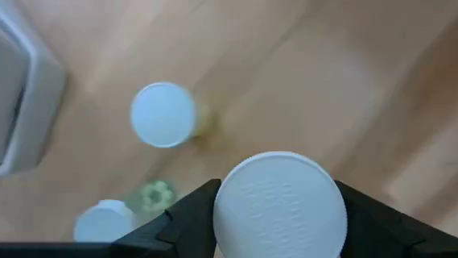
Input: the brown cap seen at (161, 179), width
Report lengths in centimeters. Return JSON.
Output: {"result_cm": null}
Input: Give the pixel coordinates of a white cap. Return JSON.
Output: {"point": [162, 114]}
